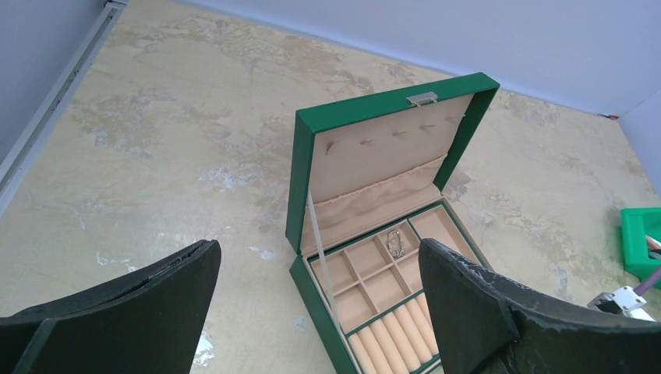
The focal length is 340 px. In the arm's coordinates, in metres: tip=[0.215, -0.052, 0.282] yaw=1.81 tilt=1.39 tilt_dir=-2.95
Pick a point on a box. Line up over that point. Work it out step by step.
Box: at (382, 142)
Going straight down, the gripper lands at: (262, 337)
Gap right in the image ≈ 0.086 m
Gap up in the image ≈ 0.163 m
Image right, in the arm's axes = (cos(yaw), sin(yaw)) = (cos(1.81), sin(1.81)) = (-0.237, 0.972)
Image up, in the arm's axes = (-sin(yaw), cos(yaw)) = (-0.972, -0.237)
Move = gap right * image right + gap up * image up = 0.086 * (-0.237, 0.972) + 0.163 * (-0.972, -0.237) = (-0.179, 0.045) m
New position = tip + move = (0.215, -0.052) + (-0.179, 0.045) = (0.036, -0.007) m
Length of the move = sqrt((-0.179)^2 + 0.045^2) = 0.185 m
Lined up before the move (within 0.02 m)? 0.185 >= 0.02, so no
